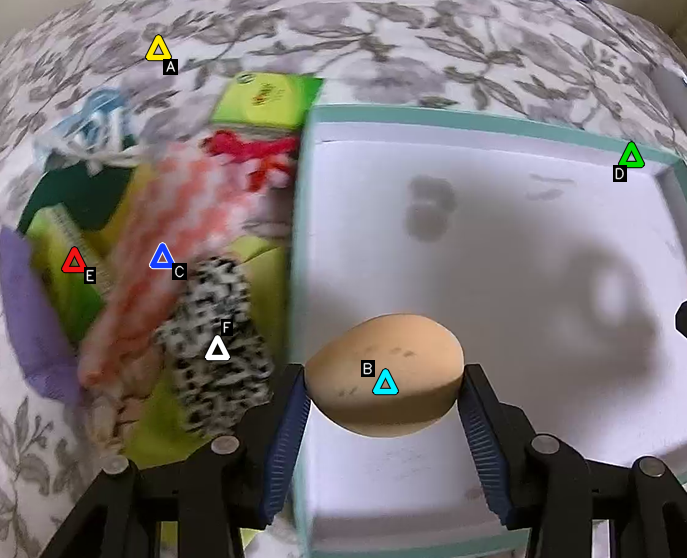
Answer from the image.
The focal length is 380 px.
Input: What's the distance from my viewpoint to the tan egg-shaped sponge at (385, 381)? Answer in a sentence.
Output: In this image, the depth of the tan egg-shaped sponge at (385, 381) is roughly 10.0 centimetres.
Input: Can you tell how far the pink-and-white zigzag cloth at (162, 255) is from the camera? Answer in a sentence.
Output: The depth at the pink-and-white zigzag cloth at (162, 255) is 15.6 centimetres.
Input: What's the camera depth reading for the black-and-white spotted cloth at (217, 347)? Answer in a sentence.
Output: Along the camera's viewing axis, the black-and-white spotted cloth at (217, 347) is 14.9 centimetres out.
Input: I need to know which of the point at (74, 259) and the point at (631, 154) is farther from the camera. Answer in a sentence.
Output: Of the point at (74, 259) and the point at (631, 154), the camera is farther from the point at (631, 154).
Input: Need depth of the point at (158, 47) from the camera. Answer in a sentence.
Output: Looking through the camera, the point at (158, 47) is about 27.9 centimetres away.
